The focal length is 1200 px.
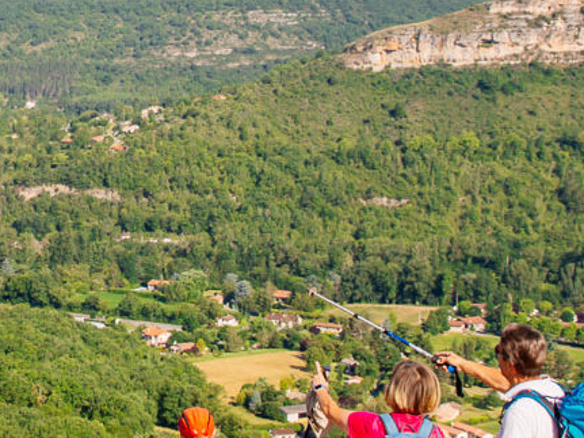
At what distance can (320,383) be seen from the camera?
6426 mm

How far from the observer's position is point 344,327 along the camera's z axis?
3162 inches

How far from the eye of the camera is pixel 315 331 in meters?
76.2

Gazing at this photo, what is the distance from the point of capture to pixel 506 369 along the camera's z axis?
270 inches

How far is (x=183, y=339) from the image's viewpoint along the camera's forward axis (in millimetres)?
73416
